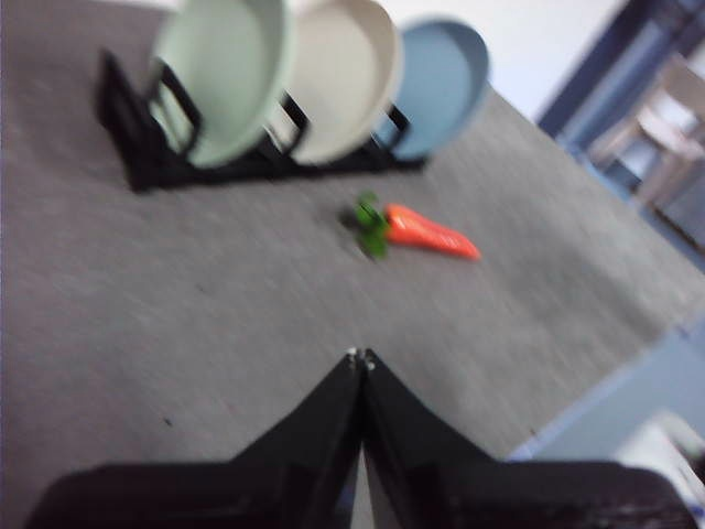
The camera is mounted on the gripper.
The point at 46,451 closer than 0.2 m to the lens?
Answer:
no
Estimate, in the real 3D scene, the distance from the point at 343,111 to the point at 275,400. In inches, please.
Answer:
Around 13.1 in.
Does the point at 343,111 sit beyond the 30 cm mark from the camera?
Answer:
yes
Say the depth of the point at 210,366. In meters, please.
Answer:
0.380 m.
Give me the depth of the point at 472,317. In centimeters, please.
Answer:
About 54.6 cm from the camera.
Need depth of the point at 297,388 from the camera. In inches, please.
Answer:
It's 15.5 in away.
